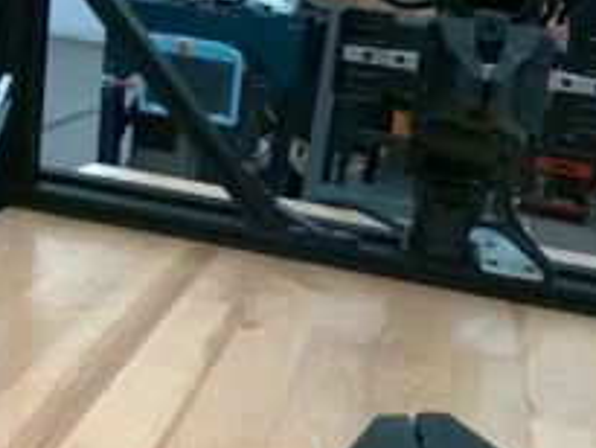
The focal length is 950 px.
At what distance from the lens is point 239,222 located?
765 mm

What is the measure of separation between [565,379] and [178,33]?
87.46 inches

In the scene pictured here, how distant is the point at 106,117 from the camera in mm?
2783

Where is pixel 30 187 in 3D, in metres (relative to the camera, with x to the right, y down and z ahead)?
(-0.219, -0.029, 0.779)

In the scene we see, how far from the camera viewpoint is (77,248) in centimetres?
70.5

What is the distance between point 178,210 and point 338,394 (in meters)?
0.292

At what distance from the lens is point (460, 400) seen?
0.546 meters

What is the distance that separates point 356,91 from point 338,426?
0.263 metres

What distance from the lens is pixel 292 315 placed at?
25.16 inches

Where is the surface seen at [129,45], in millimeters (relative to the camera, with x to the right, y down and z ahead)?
(-128, -134, 726)

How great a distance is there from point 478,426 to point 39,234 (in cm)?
37.4

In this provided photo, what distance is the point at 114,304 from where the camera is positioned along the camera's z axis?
61.1 cm

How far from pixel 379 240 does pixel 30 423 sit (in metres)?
0.393

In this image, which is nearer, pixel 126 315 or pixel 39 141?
pixel 126 315

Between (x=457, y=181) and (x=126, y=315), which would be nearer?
(x=126, y=315)

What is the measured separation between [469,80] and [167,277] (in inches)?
10.25

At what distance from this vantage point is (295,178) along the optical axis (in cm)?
291.9

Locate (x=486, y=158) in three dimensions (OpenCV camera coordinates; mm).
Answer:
(143, -49, 714)

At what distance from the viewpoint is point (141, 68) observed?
72.9 cm

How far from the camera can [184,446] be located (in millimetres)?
452
